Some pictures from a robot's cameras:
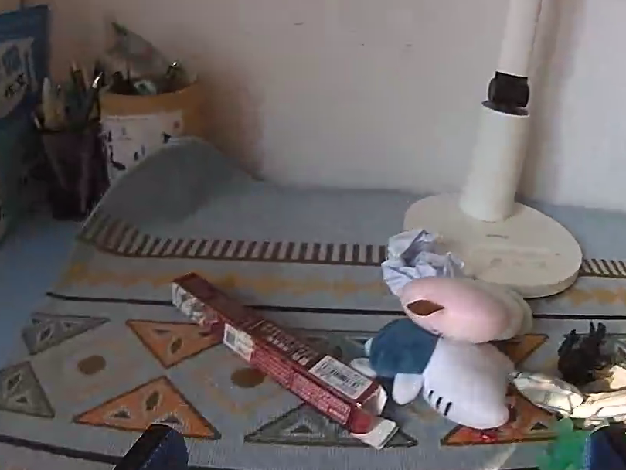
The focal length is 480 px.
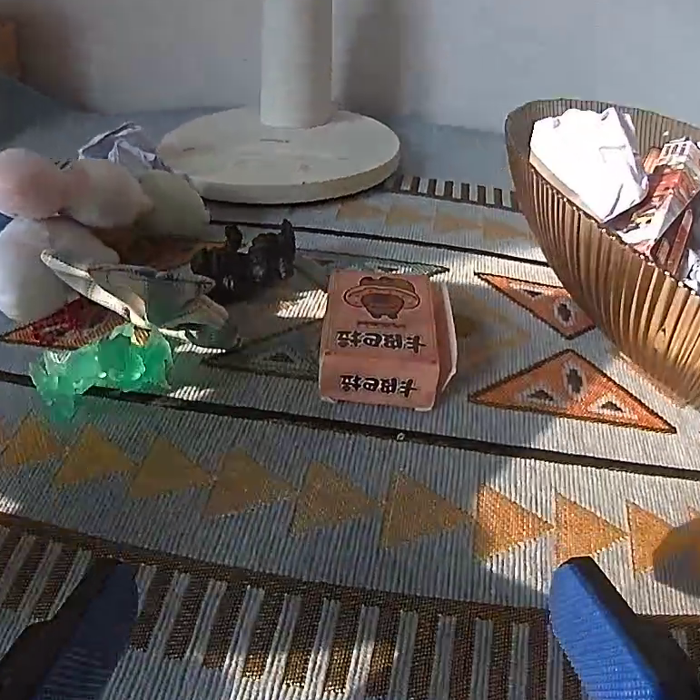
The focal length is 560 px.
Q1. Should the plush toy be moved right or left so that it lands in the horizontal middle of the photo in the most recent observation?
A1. right

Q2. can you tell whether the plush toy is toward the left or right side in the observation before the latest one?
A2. right

